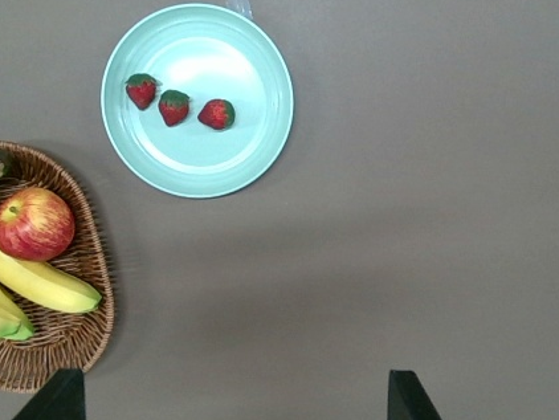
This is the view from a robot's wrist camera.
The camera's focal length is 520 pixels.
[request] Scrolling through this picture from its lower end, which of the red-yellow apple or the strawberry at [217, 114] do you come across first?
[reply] the red-yellow apple
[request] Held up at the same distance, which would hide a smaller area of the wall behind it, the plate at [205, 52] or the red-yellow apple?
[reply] the red-yellow apple
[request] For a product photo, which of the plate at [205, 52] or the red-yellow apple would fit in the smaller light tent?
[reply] the red-yellow apple
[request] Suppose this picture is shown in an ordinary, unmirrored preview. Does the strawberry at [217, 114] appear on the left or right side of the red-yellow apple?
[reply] right
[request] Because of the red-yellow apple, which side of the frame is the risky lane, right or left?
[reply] left
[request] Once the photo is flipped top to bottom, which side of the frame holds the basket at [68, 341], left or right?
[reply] left
